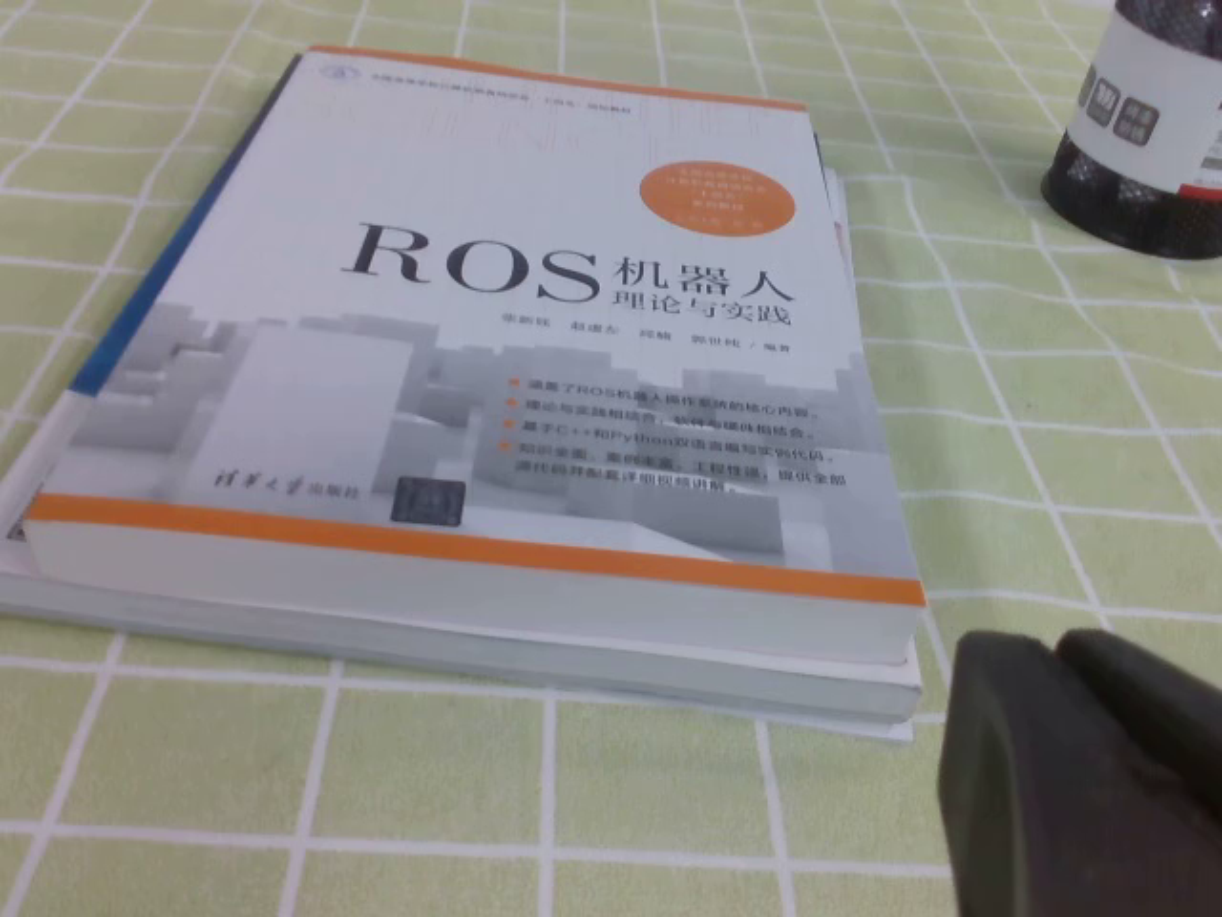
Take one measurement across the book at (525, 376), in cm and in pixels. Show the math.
Physical span ≈ 20.9 cm
Endpoints: (118, 319), (882, 426)
Apparent span = √((882 − 118)² + (426 − 319)²) = 771 px
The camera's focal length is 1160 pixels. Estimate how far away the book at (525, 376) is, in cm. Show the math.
Distance = focal length × physical span / apparent span = 1160 × 20.9 / 771 = 31.4 cm
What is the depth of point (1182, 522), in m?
0.32
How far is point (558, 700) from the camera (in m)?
0.26
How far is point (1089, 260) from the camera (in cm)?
42.8
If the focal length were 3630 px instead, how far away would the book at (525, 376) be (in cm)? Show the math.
Distance = focal length × physical span / apparent span = 3630 × 20.9 / 771 = 98.4 cm
